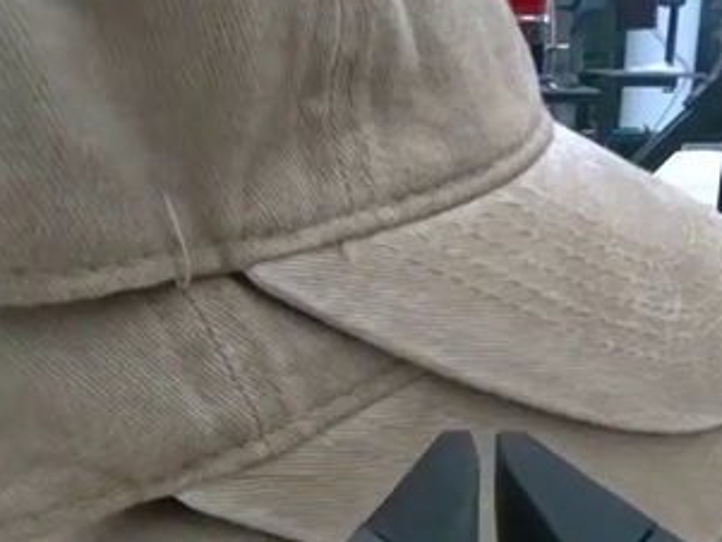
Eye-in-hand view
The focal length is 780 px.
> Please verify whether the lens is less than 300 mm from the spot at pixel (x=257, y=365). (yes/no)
Yes
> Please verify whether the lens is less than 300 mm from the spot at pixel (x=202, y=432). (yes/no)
Yes
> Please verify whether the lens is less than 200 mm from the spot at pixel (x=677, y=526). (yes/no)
Yes
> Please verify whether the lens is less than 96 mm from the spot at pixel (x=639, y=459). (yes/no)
No
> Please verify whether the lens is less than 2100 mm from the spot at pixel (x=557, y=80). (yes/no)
No
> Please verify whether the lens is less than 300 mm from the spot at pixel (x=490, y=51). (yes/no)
Yes
